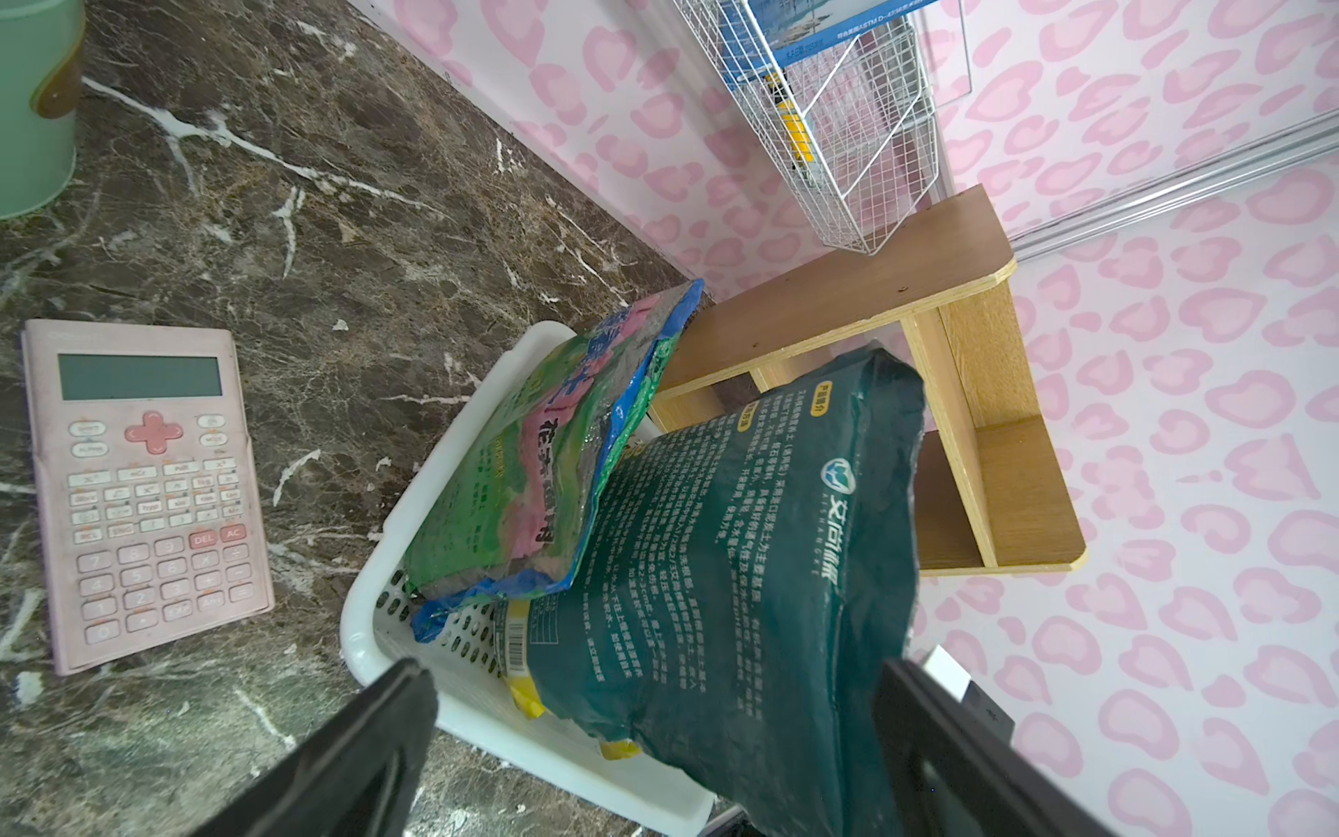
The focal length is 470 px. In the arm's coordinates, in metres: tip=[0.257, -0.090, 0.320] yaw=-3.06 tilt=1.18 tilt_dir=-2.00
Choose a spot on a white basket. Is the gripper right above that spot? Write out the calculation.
White basket: at (648, 792)
Going straight down, the gripper lands at: (253, 674)
Offset right in the image ≈ 0.242 m
Offset up in the image ≈ -0.074 m
Image right, in the arm's axes = (cos(yaw), sin(yaw)) = (cos(-3.06), sin(-3.06)) = (-0.997, -0.082)
Image up, in the arm's axes = (-sin(yaw), cos(yaw)) = (0.082, -0.997)
Move = offset right * image right + offset up * image up = 0.242 * (-0.997, -0.082) + (-0.074) * (0.082, -0.997) = (-0.247, 0.054) m
Goal = tip + move = (0.257, -0.090) + (-0.247, 0.054) = (0.010, -0.036) m
Distance to move = sqrt((-0.247)^2 + 0.054^2) = 0.253 m
Lined up (within 0.02 m)? 0.253 >= 0.02, so no
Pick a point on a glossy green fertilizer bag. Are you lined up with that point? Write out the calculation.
Glossy green fertilizer bag: at (718, 637)
Going straight down, the gripper lands at: (253, 674)
Offset right in the image ≈ 0.102 m
Offset up in the image ≈ 0.014 m
Image right, in the arm's axes = (cos(yaw), sin(yaw)) = (cos(-3.06), sin(-3.06)) = (-0.997, -0.082)
Image up, in the arm's axes = (-sin(yaw), cos(yaw)) = (0.082, -0.997)
Move = offset right * image right + offset up * image up = 0.102 * (-0.997, -0.082) + 0.014 * (0.082, -0.997) = (-0.101, -0.022) m
Goal = tip + move = (0.257, -0.090) + (-0.101, -0.022) = (0.156, -0.112) m
Distance to move = sqrt((-0.101)^2 + (-0.022)^2) = 0.103 m
Lined up (within 0.02 m)? 0.103 >= 0.02, so no
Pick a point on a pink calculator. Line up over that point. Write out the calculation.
Pink calculator: at (155, 559)
Going straight down, the gripper lands at: (253, 674)
Offset right in the image ≈ -0.062 m
Offset up in the image ≈ 0.050 m
Image right, in the arm's axes = (cos(yaw), sin(yaw)) = (cos(-3.06), sin(-3.06)) = (-0.997, -0.082)
Image up, in the arm's axes = (-sin(yaw), cos(yaw)) = (0.082, -0.997)
Move = offset right * image right + offset up * image up = -0.062 * (-0.997, -0.082) + 0.050 * (0.082, -0.997) = (0.066, -0.045) m
Goal = tip + move = (0.257, -0.090) + (0.066, -0.045) = (0.323, -0.135) m
Distance to move = sqrt(0.066^2 + (-0.045)^2) = 0.080 m
Lined up already (within 0.02 m)? 0.080 >= 0.02, so no
